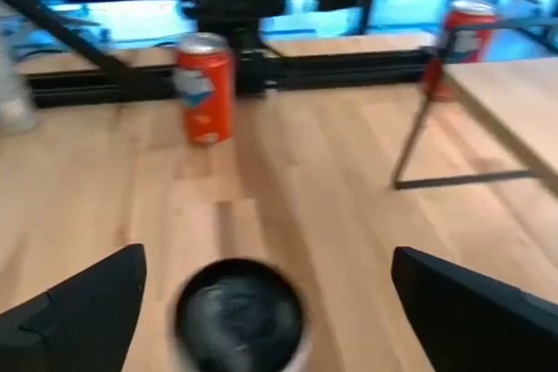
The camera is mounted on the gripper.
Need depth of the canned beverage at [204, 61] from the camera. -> 39.3 centimetres
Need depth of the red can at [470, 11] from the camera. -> 46.5 centimetres
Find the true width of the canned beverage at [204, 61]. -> 6.6 centimetres
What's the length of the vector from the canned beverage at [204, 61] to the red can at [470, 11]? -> 35.0 centimetres
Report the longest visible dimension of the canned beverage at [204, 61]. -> 12.8 centimetres
